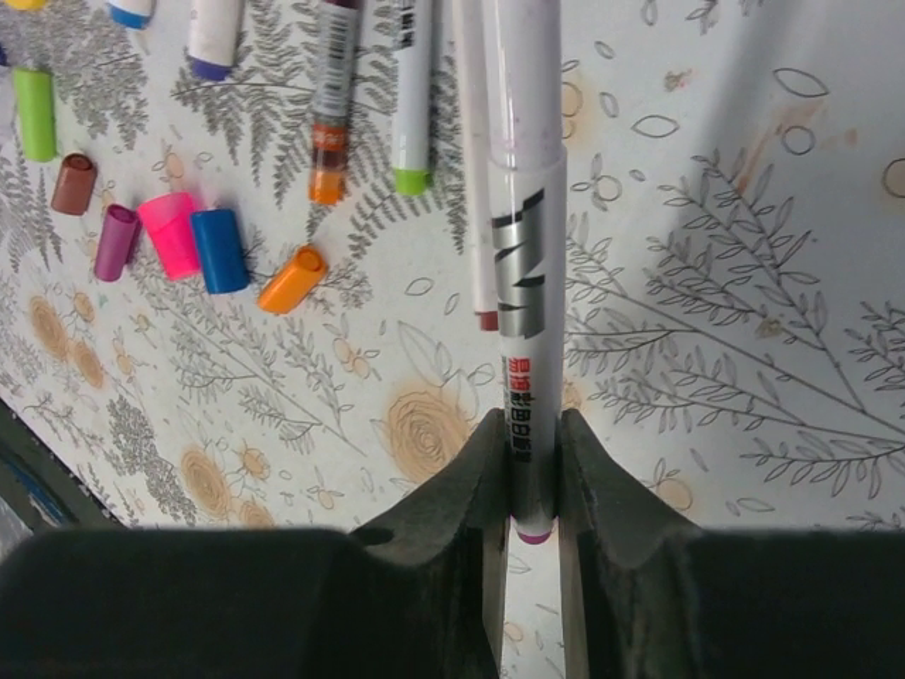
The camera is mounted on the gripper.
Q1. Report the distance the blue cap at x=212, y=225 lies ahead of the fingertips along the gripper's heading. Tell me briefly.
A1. 9.6 cm.

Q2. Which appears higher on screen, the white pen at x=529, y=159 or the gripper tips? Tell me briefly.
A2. The white pen at x=529, y=159 is higher in the shot.

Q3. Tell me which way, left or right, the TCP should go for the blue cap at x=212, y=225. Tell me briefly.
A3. Going by the photo, left.

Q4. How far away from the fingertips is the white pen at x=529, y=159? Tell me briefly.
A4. 8.2 cm.

